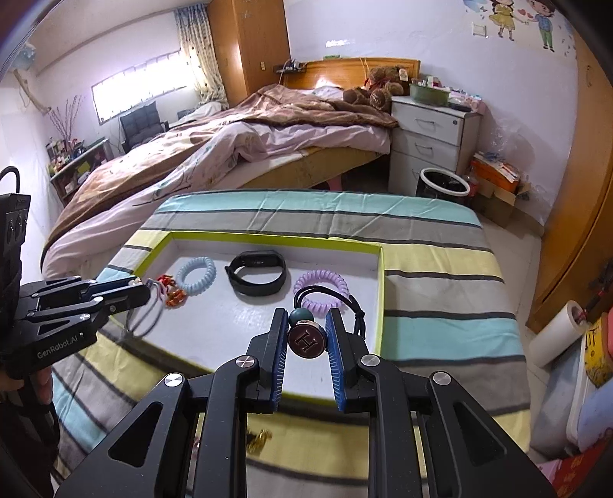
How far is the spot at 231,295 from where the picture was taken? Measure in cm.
About 24.2cm
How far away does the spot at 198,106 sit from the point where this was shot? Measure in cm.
About 217.4cm
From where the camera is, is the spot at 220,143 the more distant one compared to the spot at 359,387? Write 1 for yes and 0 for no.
1
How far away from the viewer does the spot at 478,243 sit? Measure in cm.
About 25.8cm
